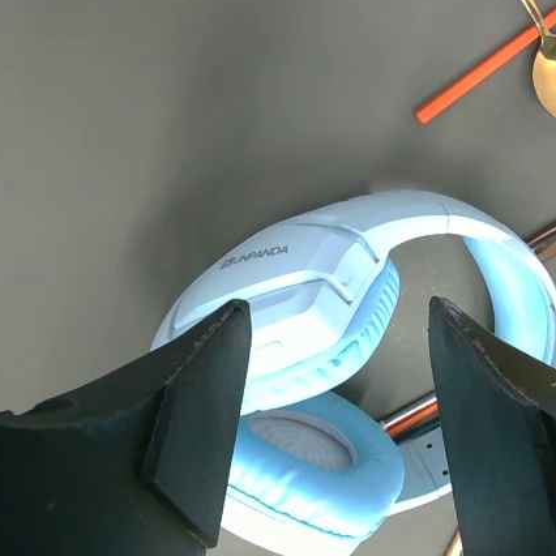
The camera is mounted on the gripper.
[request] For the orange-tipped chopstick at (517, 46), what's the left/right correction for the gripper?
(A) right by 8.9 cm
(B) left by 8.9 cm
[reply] (A)
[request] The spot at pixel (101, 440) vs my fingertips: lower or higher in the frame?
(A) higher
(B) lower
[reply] (B)
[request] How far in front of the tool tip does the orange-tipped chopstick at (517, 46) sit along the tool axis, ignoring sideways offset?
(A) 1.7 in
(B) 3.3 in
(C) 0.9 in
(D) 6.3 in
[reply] (D)
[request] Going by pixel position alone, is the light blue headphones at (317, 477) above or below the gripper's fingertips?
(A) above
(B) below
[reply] (B)
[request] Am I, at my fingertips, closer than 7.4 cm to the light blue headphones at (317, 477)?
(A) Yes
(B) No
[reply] (B)
